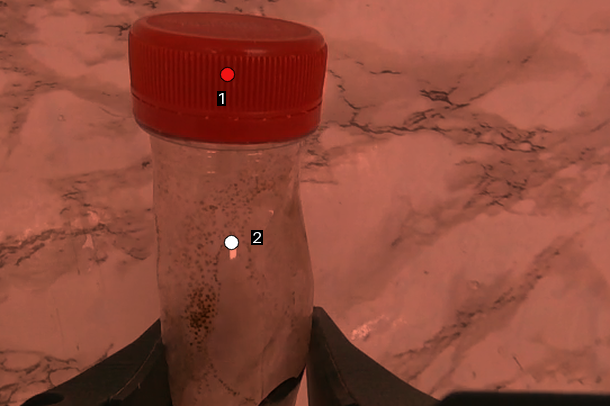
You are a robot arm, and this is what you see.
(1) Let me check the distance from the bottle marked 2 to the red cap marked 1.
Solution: 0.034 m
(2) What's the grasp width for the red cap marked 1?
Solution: 0.038 m
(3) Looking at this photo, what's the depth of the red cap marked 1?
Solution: 0.076 m
